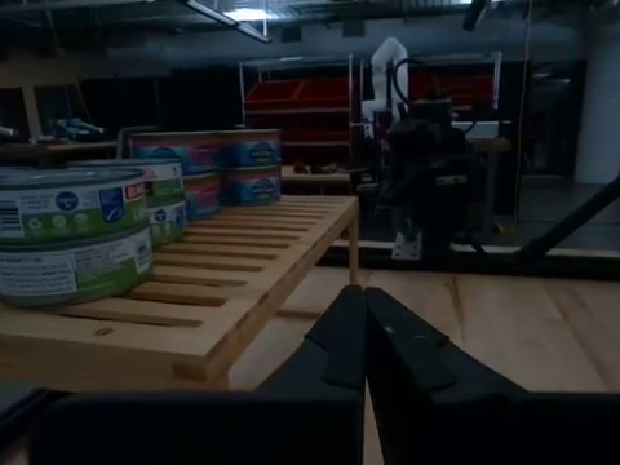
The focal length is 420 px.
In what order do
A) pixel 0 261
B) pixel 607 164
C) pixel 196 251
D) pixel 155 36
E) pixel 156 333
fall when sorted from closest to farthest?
pixel 156 333 < pixel 0 261 < pixel 196 251 < pixel 607 164 < pixel 155 36

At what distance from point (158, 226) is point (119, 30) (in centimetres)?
520.8

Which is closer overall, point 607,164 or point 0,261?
point 0,261

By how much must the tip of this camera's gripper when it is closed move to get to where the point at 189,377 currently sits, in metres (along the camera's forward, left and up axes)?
(0.064, 0.065, -0.039)

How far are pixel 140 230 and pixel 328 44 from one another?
15.074 feet

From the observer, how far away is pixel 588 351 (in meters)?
0.461

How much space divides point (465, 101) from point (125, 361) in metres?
3.742

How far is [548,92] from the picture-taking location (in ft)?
13.384

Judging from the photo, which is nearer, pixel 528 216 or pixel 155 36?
pixel 528 216

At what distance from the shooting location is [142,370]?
178 mm

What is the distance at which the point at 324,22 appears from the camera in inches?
172.13

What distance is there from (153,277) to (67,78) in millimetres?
5402

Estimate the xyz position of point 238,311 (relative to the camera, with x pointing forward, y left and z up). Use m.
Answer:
(0.212, 0.036, -0.040)

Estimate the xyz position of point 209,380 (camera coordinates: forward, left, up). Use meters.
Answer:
(0.174, 0.041, -0.061)

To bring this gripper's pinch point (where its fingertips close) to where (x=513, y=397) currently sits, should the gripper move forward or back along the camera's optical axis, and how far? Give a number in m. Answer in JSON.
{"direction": "back", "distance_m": 0.070}

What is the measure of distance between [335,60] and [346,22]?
39.9cm

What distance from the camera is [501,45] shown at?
408.4 centimetres

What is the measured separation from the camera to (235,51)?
4.499 m

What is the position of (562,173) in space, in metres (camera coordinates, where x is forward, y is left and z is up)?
(4.157, -2.601, 0.604)

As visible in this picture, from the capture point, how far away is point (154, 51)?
4.603 metres

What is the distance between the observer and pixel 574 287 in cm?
64.0

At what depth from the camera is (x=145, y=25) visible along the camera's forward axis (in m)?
4.601

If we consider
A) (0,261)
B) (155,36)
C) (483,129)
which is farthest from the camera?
(155,36)

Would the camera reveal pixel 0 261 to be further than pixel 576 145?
No

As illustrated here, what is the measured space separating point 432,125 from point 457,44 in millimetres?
4173

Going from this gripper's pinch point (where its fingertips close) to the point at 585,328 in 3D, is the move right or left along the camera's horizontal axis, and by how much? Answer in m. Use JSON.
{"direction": "right", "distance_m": 0.338}

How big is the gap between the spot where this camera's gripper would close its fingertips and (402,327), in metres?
0.028
